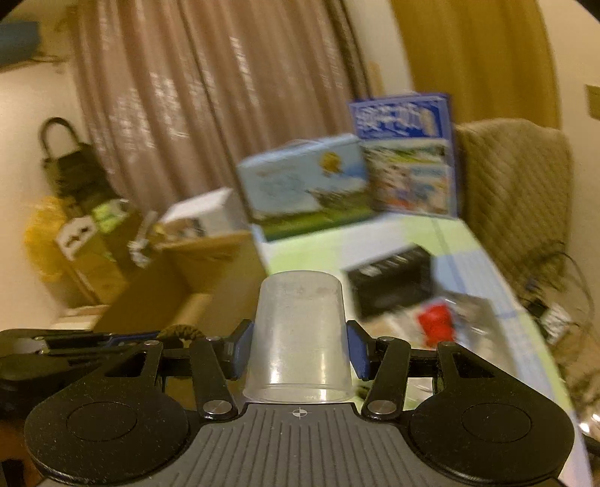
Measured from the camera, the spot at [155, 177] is 161.4 cm away.
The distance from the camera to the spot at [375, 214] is 67.2 cm.
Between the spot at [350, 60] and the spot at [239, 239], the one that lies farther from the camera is the spot at [350, 60].
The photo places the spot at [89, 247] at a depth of 115.4 cm.
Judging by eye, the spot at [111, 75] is 123.1 cm from the camera.
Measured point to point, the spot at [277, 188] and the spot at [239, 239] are 19.6 cm apart.
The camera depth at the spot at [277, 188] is 61.3 cm.
